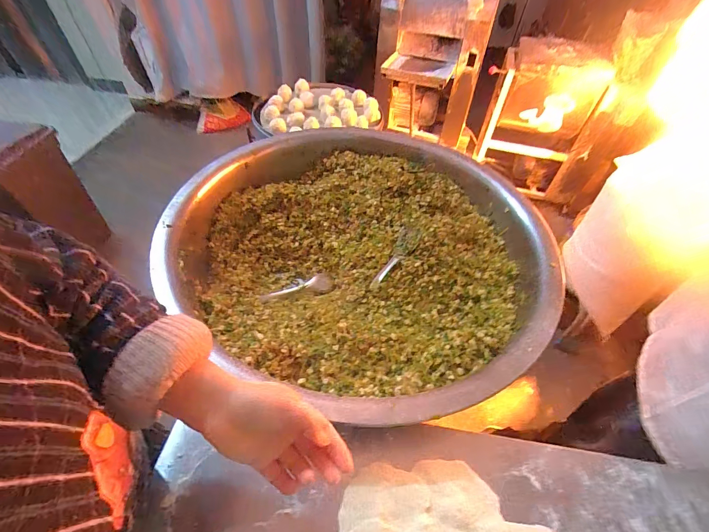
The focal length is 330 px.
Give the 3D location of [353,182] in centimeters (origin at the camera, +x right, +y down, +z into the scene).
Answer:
(-0.3, -21.2, 84.1)

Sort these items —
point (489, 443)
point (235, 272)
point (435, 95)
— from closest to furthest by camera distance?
point (489, 443), point (235, 272), point (435, 95)

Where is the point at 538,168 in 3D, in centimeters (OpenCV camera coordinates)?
(111.8, -59.3, 202.6)

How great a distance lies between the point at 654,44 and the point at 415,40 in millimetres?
1123

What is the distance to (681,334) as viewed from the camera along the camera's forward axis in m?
0.536

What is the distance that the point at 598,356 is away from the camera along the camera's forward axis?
132.3cm

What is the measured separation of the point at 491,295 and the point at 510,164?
1.740 meters

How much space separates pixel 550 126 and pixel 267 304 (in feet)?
6.460

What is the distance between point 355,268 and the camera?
74.0 centimetres

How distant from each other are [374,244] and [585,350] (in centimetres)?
114.8

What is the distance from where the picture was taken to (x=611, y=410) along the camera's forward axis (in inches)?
25.59

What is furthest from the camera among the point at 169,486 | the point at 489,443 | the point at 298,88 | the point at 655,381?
the point at 298,88

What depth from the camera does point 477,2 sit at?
1618 millimetres

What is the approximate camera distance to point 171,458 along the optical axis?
0.427m

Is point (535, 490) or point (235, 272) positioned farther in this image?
point (235, 272)

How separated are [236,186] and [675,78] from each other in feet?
6.171

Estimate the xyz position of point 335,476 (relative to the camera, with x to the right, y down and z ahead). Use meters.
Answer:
(-0.017, 0.188, 0.297)

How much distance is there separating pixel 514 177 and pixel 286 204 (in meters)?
1.846

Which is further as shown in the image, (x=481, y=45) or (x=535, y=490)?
(x=481, y=45)

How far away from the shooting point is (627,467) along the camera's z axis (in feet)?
1.455

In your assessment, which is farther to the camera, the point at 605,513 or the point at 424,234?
the point at 424,234

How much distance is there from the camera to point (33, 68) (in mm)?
1984

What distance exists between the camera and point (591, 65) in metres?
1.617
